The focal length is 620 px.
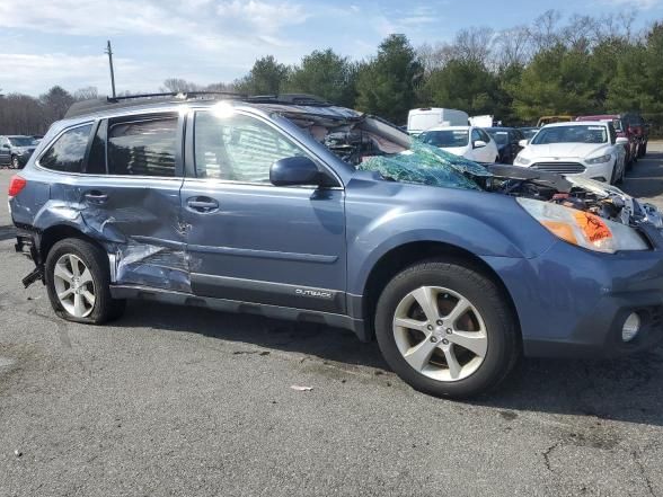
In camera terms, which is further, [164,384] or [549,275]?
[164,384]

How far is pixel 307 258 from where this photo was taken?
388 centimetres

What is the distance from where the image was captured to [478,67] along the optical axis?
167 feet

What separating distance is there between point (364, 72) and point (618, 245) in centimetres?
5170

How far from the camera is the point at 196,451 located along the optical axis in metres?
3.11

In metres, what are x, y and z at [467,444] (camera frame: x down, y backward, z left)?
(0.98, -3.07, -0.68)

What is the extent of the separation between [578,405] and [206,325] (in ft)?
9.71

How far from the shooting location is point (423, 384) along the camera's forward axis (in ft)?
11.8

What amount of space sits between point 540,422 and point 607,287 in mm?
796

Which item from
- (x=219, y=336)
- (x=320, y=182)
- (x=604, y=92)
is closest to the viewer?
(x=320, y=182)

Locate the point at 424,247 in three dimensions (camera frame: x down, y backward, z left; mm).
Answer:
(-7, -3634, -549)

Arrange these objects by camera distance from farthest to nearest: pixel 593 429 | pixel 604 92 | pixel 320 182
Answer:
pixel 604 92 → pixel 320 182 → pixel 593 429

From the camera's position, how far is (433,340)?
3560mm

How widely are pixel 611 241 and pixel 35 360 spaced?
12.9 feet

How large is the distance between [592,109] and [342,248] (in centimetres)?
4894

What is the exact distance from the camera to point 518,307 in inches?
130

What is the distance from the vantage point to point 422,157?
14.6 feet

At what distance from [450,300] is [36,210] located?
142 inches

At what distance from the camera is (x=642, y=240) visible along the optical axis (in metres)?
3.46

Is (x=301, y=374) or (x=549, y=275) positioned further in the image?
(x=301, y=374)

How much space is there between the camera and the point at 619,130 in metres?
21.5

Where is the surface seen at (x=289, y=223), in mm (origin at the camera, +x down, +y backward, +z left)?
(-156, -3897, 266)

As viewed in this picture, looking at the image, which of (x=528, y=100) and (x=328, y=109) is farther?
(x=528, y=100)
